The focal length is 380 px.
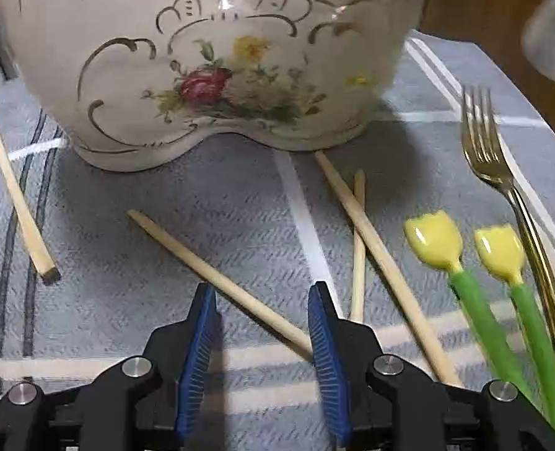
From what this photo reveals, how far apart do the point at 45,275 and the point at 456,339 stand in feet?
0.530

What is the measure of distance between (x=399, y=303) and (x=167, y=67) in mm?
119

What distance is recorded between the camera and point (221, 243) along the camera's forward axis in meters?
0.147

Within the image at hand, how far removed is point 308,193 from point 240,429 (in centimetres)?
9.8

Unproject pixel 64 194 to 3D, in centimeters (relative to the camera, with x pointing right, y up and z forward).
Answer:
(-9.7, 1.3, 15.5)

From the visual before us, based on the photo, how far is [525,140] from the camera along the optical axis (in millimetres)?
194

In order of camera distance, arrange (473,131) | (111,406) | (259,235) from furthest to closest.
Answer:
1. (473,131)
2. (259,235)
3. (111,406)

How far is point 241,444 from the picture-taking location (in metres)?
0.106

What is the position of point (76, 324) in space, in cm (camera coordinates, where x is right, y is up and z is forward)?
(-7.3, -3.7, 12.3)

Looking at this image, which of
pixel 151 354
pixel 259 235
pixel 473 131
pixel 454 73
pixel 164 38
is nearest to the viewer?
pixel 151 354

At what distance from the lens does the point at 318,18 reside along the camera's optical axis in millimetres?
114

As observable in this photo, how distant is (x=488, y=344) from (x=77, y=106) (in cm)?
17.6

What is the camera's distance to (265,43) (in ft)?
0.398

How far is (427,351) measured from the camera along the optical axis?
0.124 meters

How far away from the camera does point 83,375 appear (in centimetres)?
11.3

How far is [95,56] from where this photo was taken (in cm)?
10.3

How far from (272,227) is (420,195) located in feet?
0.230

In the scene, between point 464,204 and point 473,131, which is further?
point 473,131

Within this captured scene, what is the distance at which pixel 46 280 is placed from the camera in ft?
0.431

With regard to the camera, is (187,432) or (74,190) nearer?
(187,432)

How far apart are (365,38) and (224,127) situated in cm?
7.9

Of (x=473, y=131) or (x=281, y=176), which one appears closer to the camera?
(x=281, y=176)

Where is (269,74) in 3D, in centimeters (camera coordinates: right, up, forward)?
(-0.3, 5.5, 13.1)
